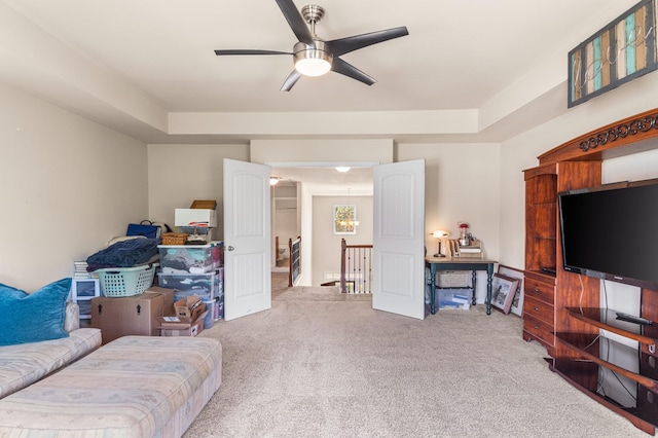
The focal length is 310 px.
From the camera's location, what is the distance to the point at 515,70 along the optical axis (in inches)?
115

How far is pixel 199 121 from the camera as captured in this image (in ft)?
13.4

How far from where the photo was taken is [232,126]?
4098mm

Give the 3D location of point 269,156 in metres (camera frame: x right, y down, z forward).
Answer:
(-0.83, -0.88, 4.37)

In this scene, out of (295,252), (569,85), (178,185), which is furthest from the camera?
(295,252)

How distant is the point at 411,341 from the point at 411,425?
1.32m

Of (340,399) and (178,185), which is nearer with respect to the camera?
(340,399)

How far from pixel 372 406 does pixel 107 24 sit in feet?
10.7

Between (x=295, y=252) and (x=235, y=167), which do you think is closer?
(x=235, y=167)

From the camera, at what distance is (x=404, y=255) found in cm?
404

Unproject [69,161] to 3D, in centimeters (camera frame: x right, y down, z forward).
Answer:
(-266, -59, 317)

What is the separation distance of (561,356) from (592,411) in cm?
69

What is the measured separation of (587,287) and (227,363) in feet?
10.3

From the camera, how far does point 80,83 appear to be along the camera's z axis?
104 inches

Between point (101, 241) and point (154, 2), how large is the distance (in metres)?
2.80

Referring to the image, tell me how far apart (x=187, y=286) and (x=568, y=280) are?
12.7 feet

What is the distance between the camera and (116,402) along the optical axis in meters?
1.48

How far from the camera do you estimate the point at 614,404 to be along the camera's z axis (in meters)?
2.00

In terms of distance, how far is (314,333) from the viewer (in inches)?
133

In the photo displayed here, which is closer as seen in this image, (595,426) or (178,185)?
(595,426)

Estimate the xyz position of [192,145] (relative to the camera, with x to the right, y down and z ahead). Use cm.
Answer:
(-206, -111, 468)

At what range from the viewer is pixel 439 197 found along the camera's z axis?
15.2ft

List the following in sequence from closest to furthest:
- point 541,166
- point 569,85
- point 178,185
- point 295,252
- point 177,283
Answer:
point 569,85 < point 541,166 < point 177,283 < point 178,185 < point 295,252
